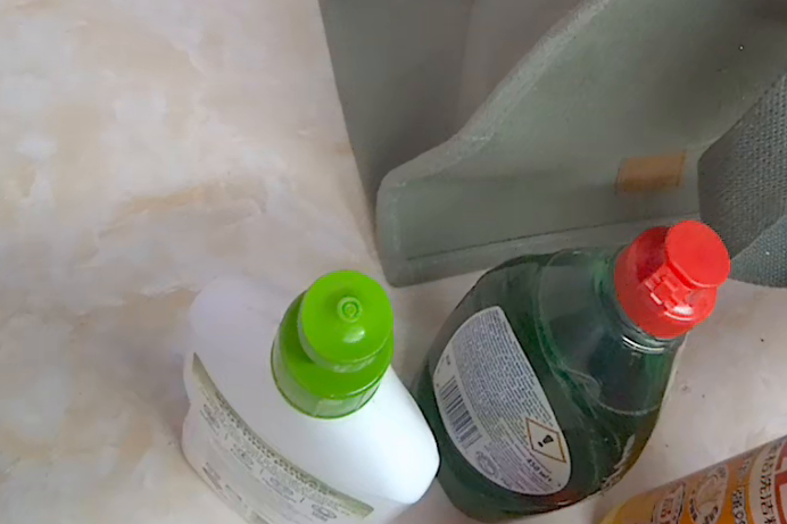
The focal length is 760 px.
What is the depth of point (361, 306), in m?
0.185
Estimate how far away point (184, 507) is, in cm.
32.7
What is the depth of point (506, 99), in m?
0.280
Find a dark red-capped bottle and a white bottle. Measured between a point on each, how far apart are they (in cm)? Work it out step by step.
Dark red-capped bottle: at (548, 367), depth: about 25.9 cm
White bottle: at (306, 433), depth: about 20.4 cm
Offset in the image plane: about 7.1 cm
Depth offset = 25.9 - 20.4 = 5.5 cm
Distance = sqrt(offset in the image plane^2 + depth offset^2) = sqrt(7.1^2 + 5.5^2) = 9.0 cm
